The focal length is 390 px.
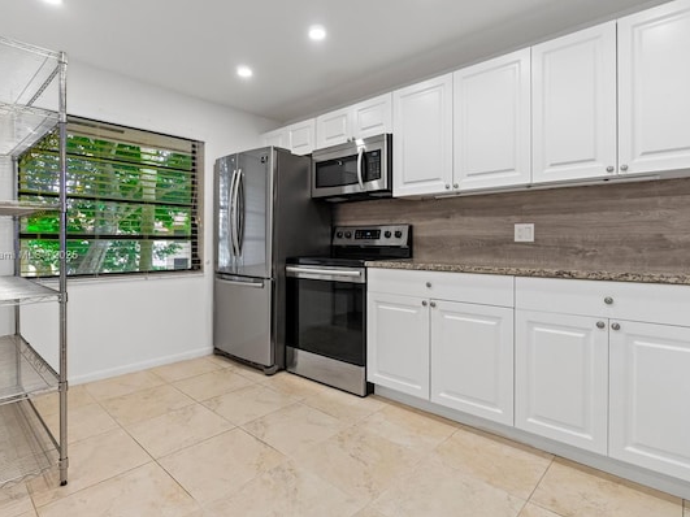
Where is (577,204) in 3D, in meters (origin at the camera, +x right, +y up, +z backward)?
(1.34, 0.31, -2.33)

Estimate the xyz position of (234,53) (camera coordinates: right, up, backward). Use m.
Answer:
(-0.75, 1.38, -2.60)

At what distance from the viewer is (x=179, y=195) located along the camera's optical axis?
11.0ft

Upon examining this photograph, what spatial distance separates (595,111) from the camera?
6.41 feet

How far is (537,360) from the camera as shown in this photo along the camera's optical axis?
1.95m

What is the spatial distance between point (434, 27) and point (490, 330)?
1772 mm

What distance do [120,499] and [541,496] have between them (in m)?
1.71

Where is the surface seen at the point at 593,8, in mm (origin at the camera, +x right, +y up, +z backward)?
(1330, 1346, -2161)

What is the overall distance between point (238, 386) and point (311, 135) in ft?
6.73

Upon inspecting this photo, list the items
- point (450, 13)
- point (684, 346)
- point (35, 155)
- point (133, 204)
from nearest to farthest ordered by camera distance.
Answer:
point (684, 346), point (450, 13), point (35, 155), point (133, 204)

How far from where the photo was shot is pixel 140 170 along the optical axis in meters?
3.12

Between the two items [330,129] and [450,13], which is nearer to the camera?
[450,13]

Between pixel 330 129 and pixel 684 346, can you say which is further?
pixel 330 129

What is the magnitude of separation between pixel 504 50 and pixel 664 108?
1153 mm

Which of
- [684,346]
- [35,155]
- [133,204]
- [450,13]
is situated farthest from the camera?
[133,204]

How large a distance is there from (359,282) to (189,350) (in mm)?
1800

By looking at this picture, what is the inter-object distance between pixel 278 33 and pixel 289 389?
7.70 feet

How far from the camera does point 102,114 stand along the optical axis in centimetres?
283

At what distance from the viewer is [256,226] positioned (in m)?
3.08

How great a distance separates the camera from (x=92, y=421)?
221cm

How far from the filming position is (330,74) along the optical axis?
2963 mm

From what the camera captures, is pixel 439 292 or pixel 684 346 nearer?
pixel 684 346

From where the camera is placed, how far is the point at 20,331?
249 cm
